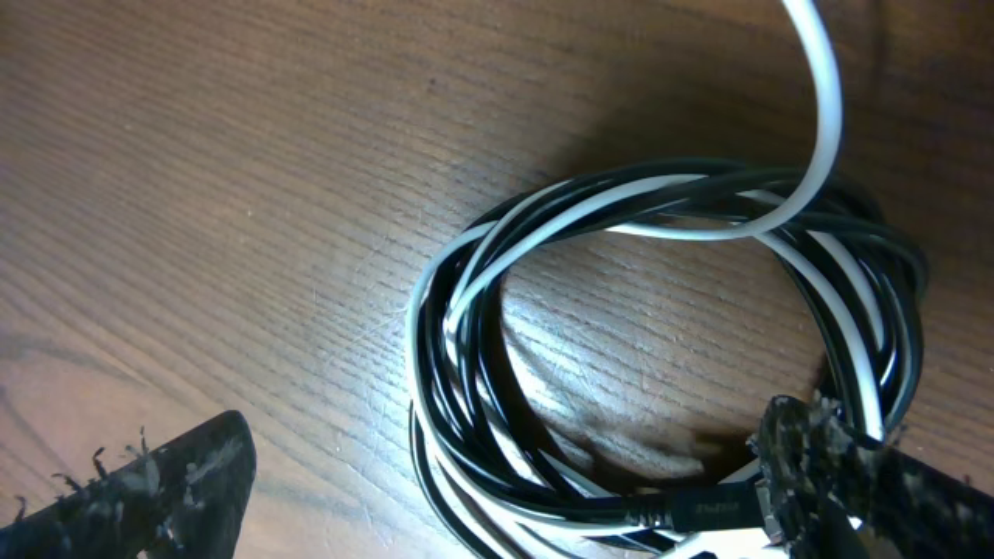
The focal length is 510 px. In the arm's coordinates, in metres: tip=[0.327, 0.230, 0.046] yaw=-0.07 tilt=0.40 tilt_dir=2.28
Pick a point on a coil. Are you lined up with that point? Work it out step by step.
Coil: pixel (668, 387)
Where the gripper would land: (546, 371)
Error right in the picture ≈ 0.033 m
Error up in the picture ≈ -0.001 m
Picture right, in the arm's axes = (cos(yaw), sin(yaw)) = (cos(-0.07), sin(-0.07)) = (0.998, -0.070)
Picture up, in the arm's axes = (-sin(yaw), cos(yaw)) = (0.070, 0.998)
Move = error right · picture right + error up · picture up = 0.033 · (0.998, -0.070) + (-0.001) · (0.070, 0.998) = (0.033, -0.003) m
New position = tip + move = (0.327, 0.230) + (0.033, -0.003) = (0.360, 0.227) m
Length of the move = √(0.033² + (-0.003)²) = 0.033 m
Lined up (within 0.02 m)? 0.033 ≥ 0.02, so no
